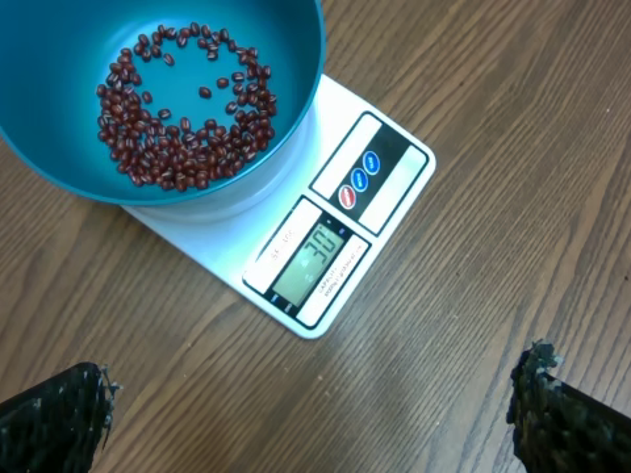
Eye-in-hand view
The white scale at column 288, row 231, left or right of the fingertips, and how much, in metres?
left by 0.016
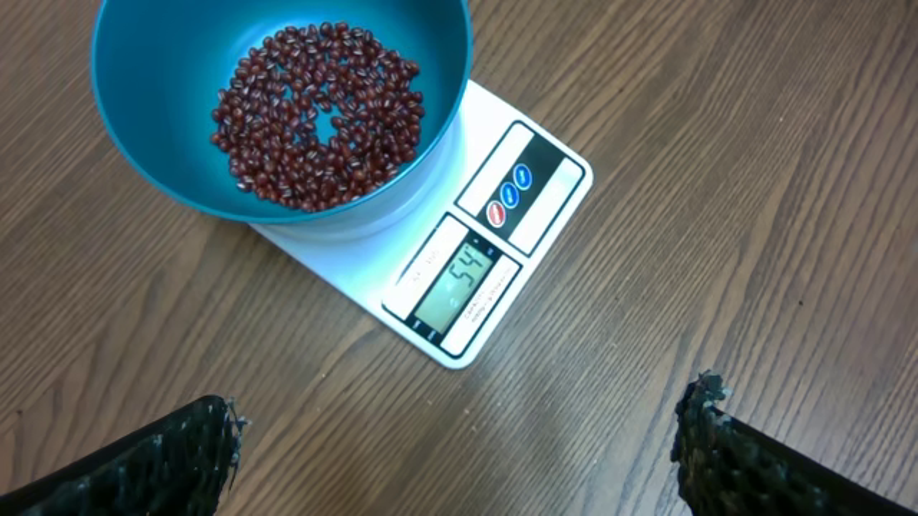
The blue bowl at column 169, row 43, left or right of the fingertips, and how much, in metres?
left by 0.148
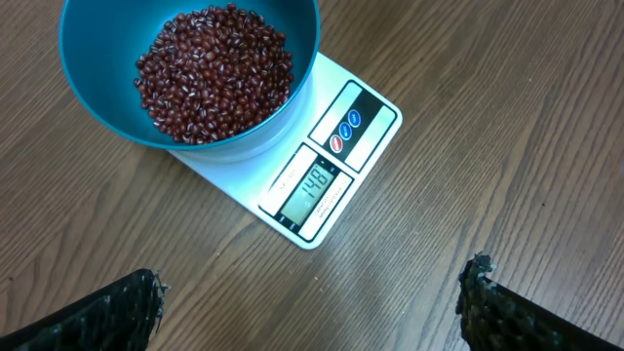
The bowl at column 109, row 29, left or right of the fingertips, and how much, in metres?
left by 0.150
